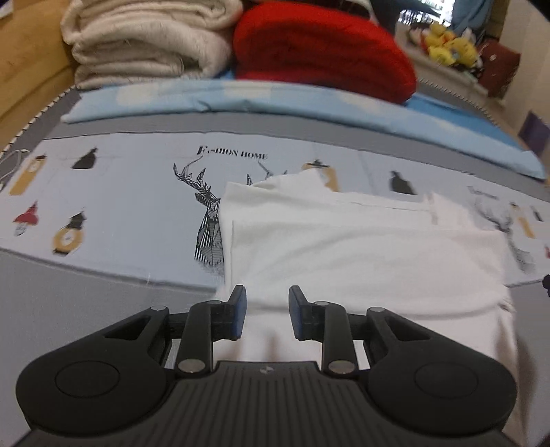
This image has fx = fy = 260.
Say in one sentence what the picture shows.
The picture shows a white garment folded on a patterned bed cover, with black gripper jaws in the foreground and soft items in the background.
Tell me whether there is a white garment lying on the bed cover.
Yes, a white garment is lying on the bed cover.
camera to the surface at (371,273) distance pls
306 mm
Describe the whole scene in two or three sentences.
A folded white garment lies on a grey and white bed cover printed with deer and other figures. Behind it are a red cushion or folded blanket, a stack of cream-coloured fabric and some other colourful items. Two dark gripper parts reach in from the bottom of the view.
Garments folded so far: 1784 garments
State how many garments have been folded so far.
So far, 1784 garments have been folded.
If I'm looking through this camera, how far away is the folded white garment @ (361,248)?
331 mm
